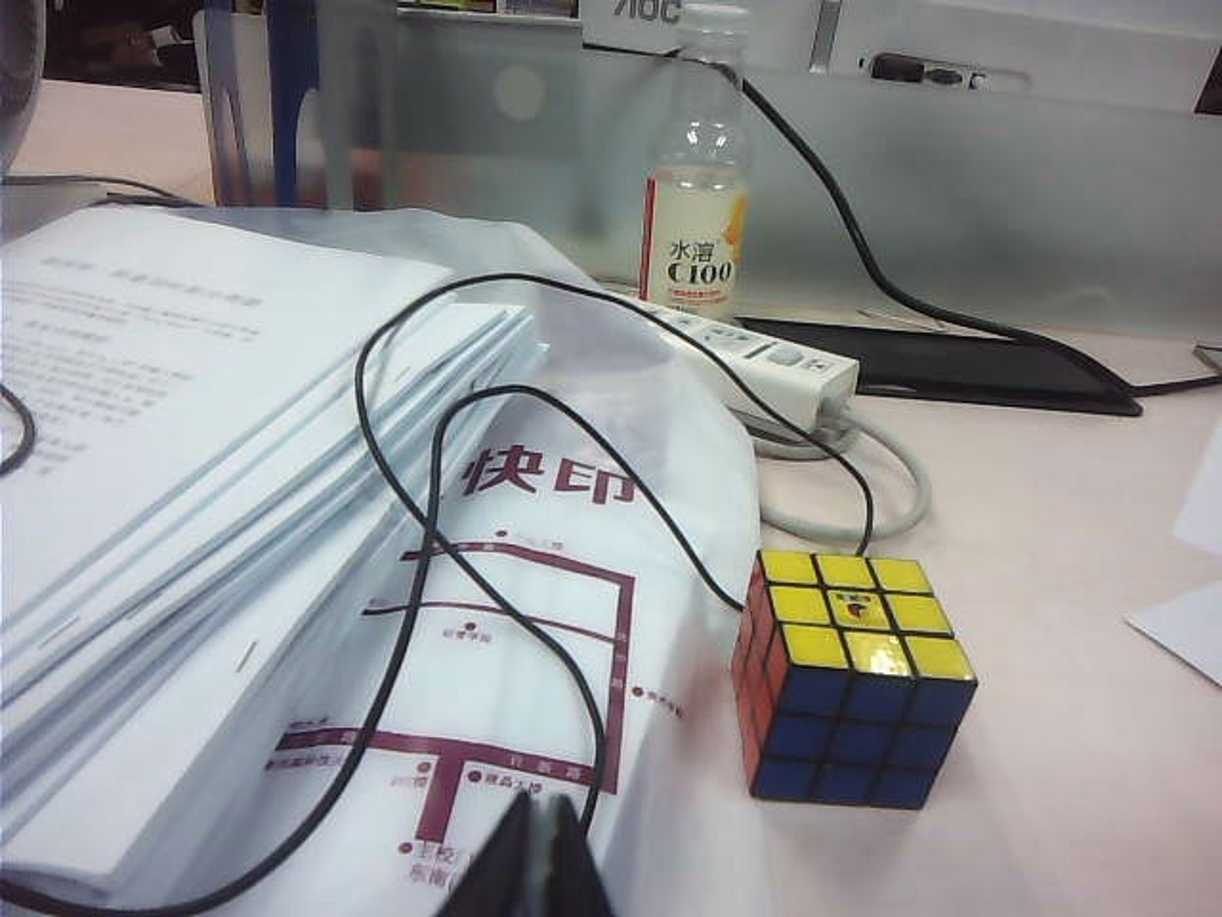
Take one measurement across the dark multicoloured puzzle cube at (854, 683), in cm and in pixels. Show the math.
Actual size ~ 7.8 cm
Edges: (846, 804), (863, 558)
Size in pixels = sqrt((863 - 846)**2 + (804 - 558)**2) = 247 px
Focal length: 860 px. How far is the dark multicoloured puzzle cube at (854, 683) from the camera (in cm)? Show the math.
Depth = focal length * actual size / size in pixels = 860 * 7.8 / 247 = 27.2 cm
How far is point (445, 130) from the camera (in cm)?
60.6
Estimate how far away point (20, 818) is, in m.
0.176
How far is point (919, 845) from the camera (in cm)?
27.0
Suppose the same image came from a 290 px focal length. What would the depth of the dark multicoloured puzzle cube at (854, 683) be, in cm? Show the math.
Depth = focal length * actual size / size in pixels = 290 * 7.8 / 247 = 9.2 cm
